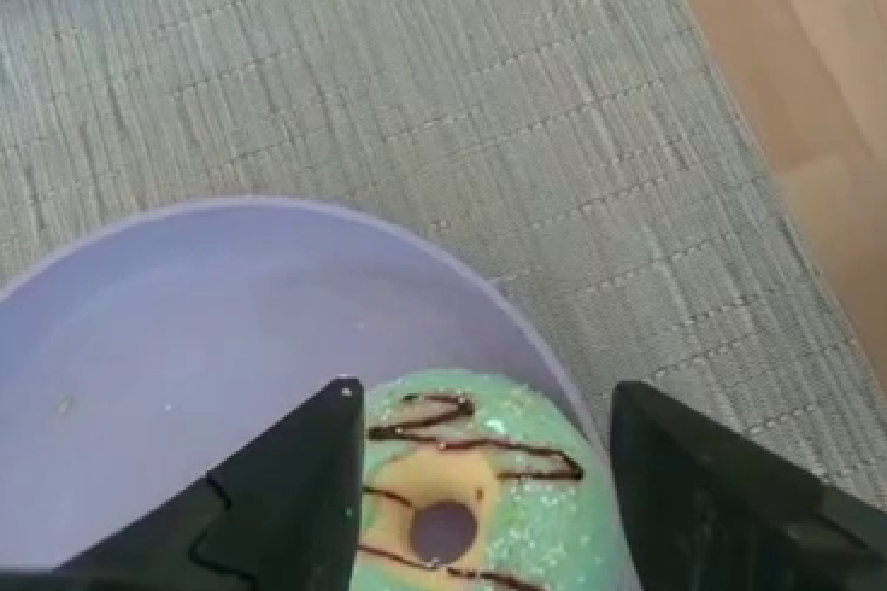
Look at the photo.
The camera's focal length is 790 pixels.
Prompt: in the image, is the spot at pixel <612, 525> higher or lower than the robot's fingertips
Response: lower

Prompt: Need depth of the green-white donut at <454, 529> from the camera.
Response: about 191 mm

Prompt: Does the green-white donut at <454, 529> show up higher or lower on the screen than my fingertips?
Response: lower

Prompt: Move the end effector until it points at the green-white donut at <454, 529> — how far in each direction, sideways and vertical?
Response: left by 1 mm / down by 61 mm

